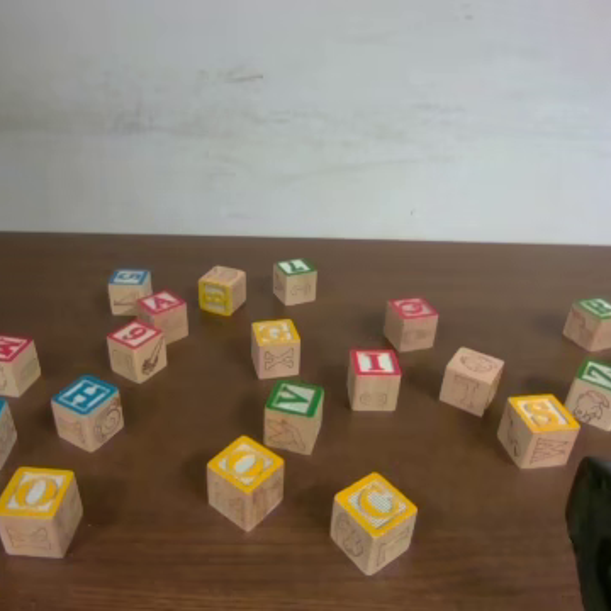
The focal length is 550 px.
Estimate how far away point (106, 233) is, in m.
0.636
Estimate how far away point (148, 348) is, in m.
0.399
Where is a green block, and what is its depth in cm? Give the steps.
Position in the image: (294, 399)
Opposite edges: (272, 392), (318, 403)
Apparent size = sqrt((318 - 272)^2 + (403 - 392)^2) = 47 px
True size: about 2.9 cm
Distance from the camera = focal length * true size / apparent size = 550 * 2.9 / 47 = 33.9 cm
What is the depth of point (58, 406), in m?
0.330
